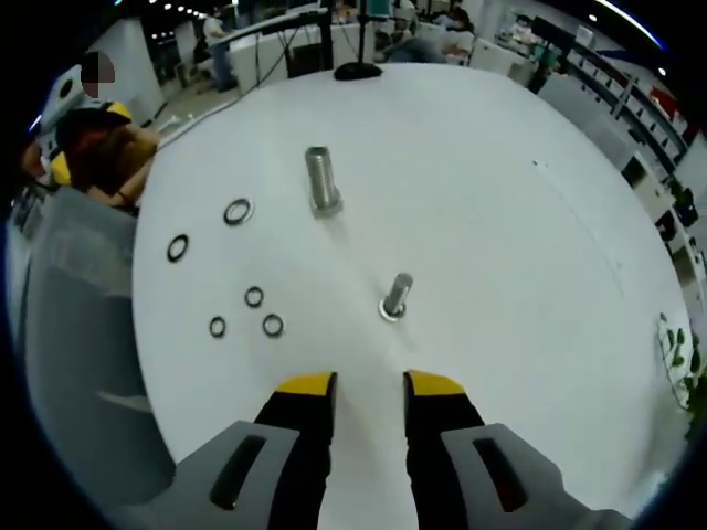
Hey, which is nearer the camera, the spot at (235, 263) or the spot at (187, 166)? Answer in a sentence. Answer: From the camera's viewpoint, the closer of the spot at (235, 263) and the spot at (187, 166) is the spot at (235, 263).
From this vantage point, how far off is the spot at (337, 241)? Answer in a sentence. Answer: The estimated depth of the spot at (337, 241) from the camera is 20.0 centimetres.
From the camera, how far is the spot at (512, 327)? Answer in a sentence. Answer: The camera sees the spot at (512, 327) at a depth of 16.7 centimetres.
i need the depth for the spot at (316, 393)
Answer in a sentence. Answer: The camera sees the spot at (316, 393) at a depth of 8.3 centimetres.
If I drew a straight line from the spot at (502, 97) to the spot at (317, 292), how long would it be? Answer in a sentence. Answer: Measured point to point, the spot at (502, 97) and the spot at (317, 292) are 66.4 centimetres apart.
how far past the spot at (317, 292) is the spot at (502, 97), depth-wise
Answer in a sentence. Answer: The depth of the spot at (502, 97) minus the depth of the spot at (317, 292) comes out to 22.9 centimetres.
